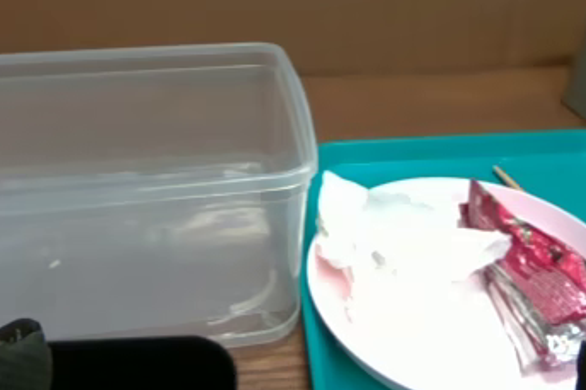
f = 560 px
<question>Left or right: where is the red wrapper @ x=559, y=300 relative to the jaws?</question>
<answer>Right.</answer>
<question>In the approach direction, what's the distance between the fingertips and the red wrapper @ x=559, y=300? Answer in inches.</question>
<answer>6 inches.</answer>
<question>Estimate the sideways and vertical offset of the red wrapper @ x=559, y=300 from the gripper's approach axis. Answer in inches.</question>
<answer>5 inches right, 5 inches down.</answer>
